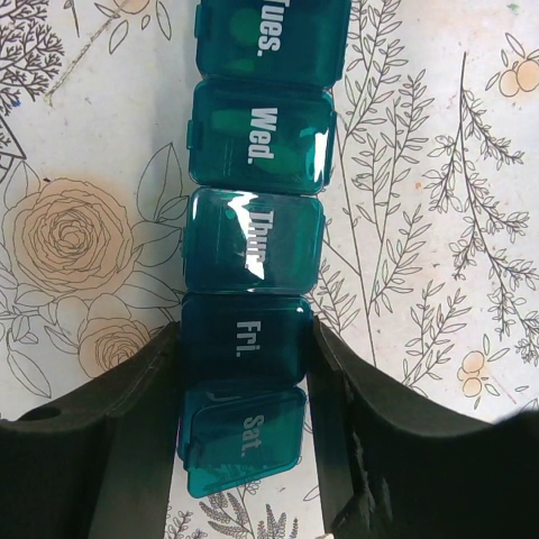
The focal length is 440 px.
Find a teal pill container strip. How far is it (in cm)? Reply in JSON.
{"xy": [258, 137], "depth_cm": 12.0}
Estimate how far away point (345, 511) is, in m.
0.089
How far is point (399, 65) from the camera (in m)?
0.145
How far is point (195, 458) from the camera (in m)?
0.124
